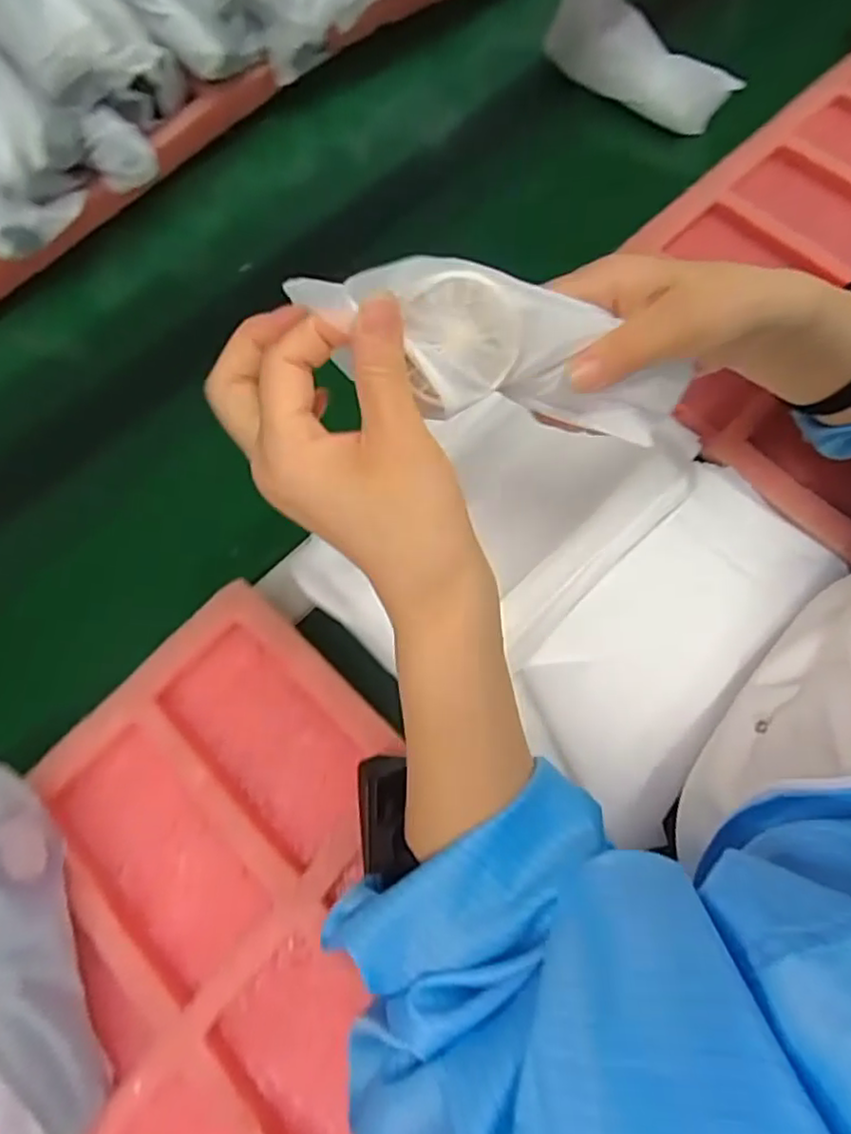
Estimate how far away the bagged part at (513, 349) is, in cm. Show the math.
Edges: (284, 284), (672, 414)
Physical size ~ 17.2 cm
Size in the image = sqrt((672 - 284)**2 + (414 - 284)**2) = 409 px
Focal length ~ 660 px
Distance from the camera = focal length * physical size / size in the image = 660 * 17.2 / 409 = 27.8 cm
